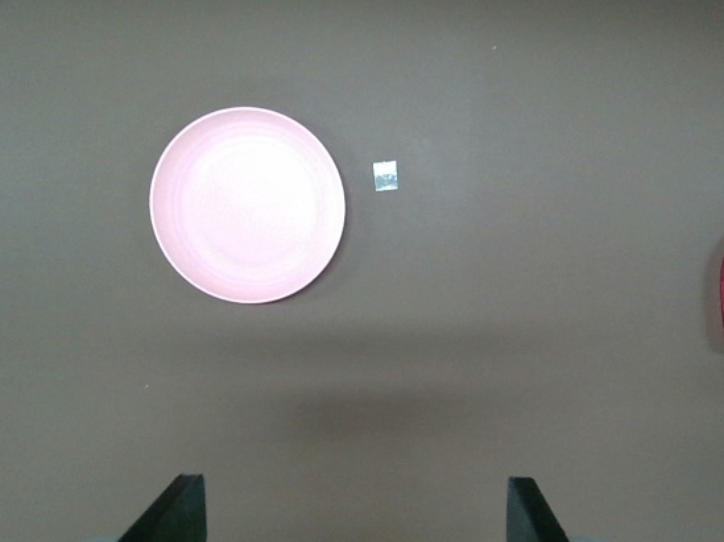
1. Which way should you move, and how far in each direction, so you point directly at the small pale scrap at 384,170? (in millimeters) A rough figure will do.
3 to the right, 160 up
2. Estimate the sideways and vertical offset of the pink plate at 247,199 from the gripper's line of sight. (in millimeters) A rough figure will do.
141 to the left, 129 up
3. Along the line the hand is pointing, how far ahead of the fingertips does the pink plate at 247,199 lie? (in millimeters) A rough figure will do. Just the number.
385
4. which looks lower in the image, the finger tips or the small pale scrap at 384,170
the finger tips
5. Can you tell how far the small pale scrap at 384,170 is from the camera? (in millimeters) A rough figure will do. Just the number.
543
